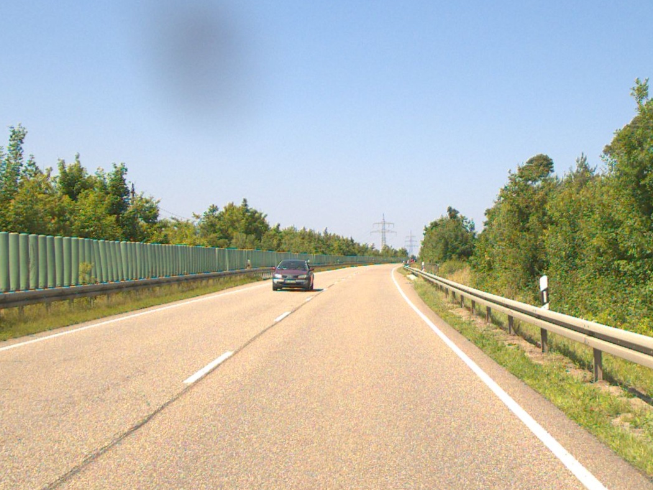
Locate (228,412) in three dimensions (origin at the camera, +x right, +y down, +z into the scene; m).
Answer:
(-0.96, 1.58, 9.99)

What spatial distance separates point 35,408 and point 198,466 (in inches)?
133

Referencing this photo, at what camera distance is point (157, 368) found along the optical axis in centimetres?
1392

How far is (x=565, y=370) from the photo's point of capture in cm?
1349

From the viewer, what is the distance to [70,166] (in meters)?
60.6

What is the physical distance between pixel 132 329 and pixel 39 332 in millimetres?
1833

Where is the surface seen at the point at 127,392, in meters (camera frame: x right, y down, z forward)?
(-2.25, 1.58, 11.47)

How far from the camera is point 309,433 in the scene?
29.0 feet

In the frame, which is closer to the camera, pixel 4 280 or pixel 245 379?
pixel 245 379

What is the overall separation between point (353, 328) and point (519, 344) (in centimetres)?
516

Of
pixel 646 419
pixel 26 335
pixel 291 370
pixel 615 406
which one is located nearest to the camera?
pixel 646 419

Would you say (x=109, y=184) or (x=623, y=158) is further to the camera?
(x=109, y=184)

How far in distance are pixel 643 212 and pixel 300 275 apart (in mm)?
27802

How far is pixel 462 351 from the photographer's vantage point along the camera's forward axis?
645 inches

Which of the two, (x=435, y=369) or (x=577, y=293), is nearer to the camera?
(x=435, y=369)

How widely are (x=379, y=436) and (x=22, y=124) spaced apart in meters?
28.8

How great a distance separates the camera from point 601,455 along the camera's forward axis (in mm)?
7751

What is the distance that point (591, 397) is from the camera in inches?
416

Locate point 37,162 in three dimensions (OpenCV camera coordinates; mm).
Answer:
(-9952, -2713, 35303)

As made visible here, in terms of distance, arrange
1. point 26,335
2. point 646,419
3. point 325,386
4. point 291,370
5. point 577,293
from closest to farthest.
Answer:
point 646,419 < point 325,386 < point 291,370 < point 26,335 < point 577,293

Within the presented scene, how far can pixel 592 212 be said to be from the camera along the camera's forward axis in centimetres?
2717

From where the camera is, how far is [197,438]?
8.60 m

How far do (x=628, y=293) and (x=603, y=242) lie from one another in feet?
5.52
